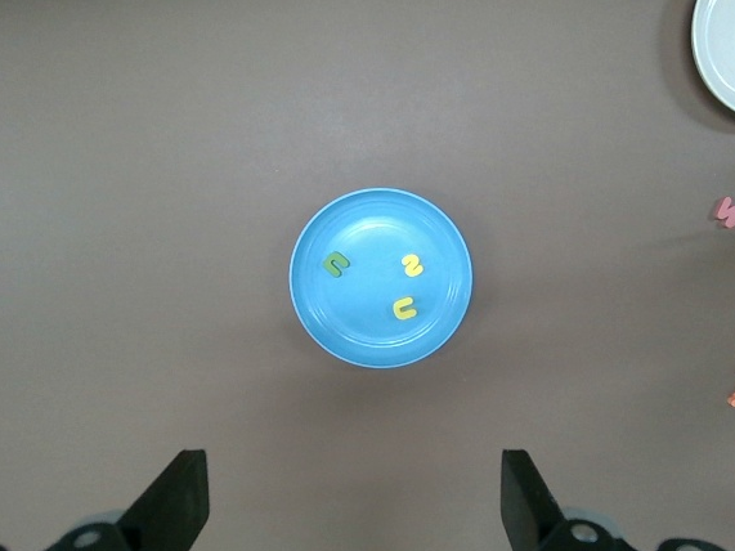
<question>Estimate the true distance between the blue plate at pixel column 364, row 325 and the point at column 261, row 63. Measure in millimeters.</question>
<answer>305</answer>
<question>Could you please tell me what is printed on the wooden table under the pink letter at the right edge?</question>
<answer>The pink letter is actually lying on a plain greyish surface with no visible print or wood grain.</answer>
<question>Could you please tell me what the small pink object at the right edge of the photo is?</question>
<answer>It appears to be a pink toy letter, partly cut off by the edge of the photo.</answer>
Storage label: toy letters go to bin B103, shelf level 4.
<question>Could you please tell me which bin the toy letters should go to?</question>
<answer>Bin B103.</answer>
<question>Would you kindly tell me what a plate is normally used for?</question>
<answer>Serving or holding food.</answer>
